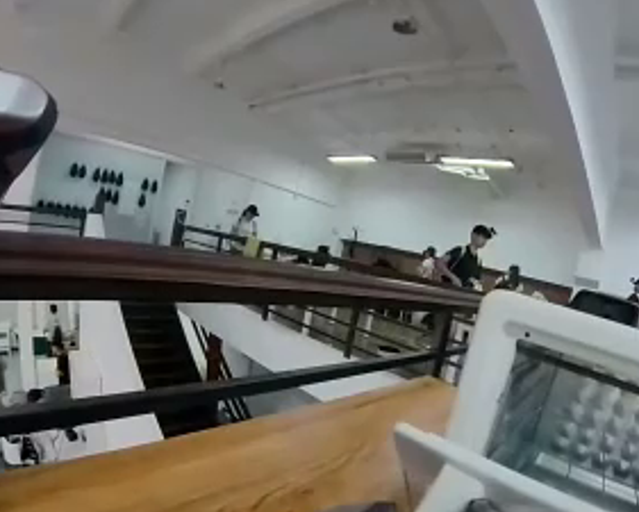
**Question:** Which would the camera see as farther away: the spot at pixel (442, 351) or the spot at pixel (233, 80)?
a: the spot at pixel (233, 80) b: the spot at pixel (442, 351)
**Answer:** a: the spot at pixel (233, 80)

**Question:** How much distance separates the camera from the spot at pixel (567, 217)?
a: 31 ft b: 14 ft
**Answer:** b: 14 ft

**Question:** How far does the camera sit from the spot at pixel (221, 321)?
a: 28 ft b: 16 ft c: 49 ft d: 88 ft
**Answer:** b: 16 ft

**Question:** What's the distance to the spot at pixel (269, 351) from the camera position?
a: 12 ft b: 27 ft
**Answer:** a: 12 ft

**Question:** Let me know the depth of the spot at pixel (278, 479).
a: 5 ft b: 10 ft c: 1 ft d: 2 ft
**Answer:** c: 1 ft

**Question:** Less than 2.8 ft between the lens and the spot at pixel (283, 426)?
a: No b: Yes
**Answer:** b: Yes

**Question:** Length of the straight line joining the spot at pixel (233, 80) and the spot at pixel (269, 351)?
a: 22 ft b: 14 ft
**Answer:** b: 14 ft

